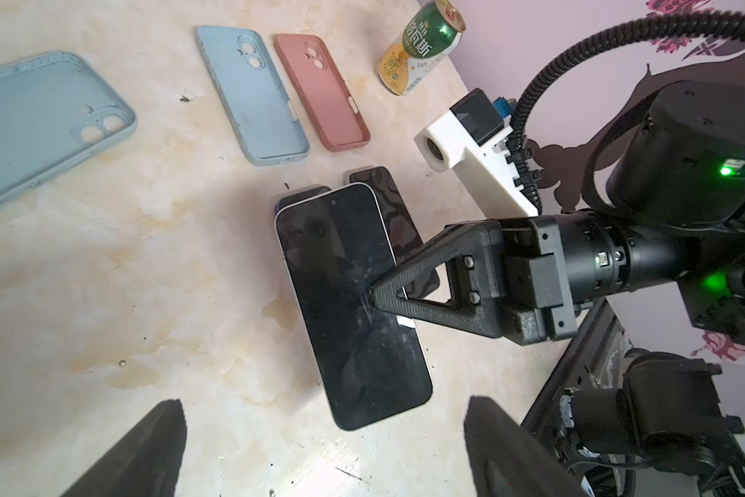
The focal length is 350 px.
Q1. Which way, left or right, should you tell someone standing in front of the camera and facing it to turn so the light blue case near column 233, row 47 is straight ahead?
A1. right

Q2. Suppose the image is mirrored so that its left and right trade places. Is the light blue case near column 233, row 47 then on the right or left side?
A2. right

